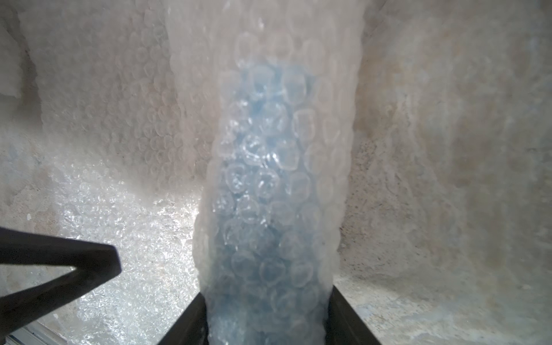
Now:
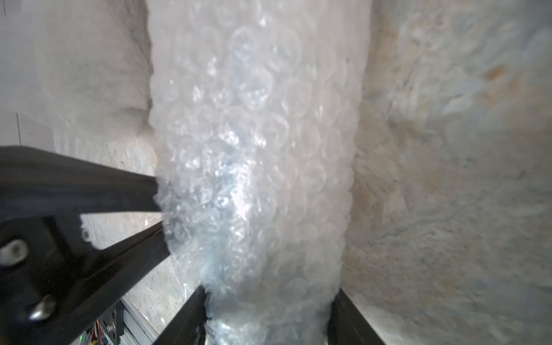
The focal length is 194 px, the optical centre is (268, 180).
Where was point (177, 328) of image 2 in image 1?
on the gripper
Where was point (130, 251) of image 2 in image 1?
moved
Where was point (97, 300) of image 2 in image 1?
moved
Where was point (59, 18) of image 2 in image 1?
out of view
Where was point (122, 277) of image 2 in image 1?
moved
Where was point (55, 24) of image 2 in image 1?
out of view
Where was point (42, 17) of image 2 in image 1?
out of view
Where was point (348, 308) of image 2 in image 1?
on the gripper
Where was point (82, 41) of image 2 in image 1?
out of view
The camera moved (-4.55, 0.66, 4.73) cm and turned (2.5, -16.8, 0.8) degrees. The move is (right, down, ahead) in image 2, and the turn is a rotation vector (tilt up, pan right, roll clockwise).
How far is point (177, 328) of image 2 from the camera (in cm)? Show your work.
In image 1: it moves with the camera, so can't triangulate
Depth by eye ≈ 6.6 cm
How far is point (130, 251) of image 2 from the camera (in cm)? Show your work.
In image 1: it moved, so can't triangulate
Depth by eye ≈ 9.8 cm
